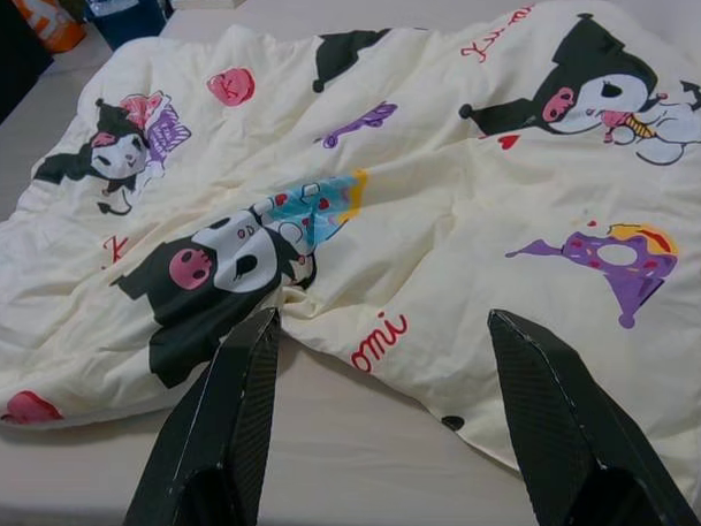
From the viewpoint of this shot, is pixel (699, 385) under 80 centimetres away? Yes.
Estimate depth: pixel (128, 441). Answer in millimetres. Depth: 452 millimetres.
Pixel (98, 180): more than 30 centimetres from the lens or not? Yes.
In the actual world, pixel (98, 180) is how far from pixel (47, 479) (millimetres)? Close to 372 millimetres.
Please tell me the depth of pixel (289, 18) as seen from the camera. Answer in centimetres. I'd estimate 91.3 centimetres.
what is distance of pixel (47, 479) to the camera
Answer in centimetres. I'd say 44.6 centimetres.
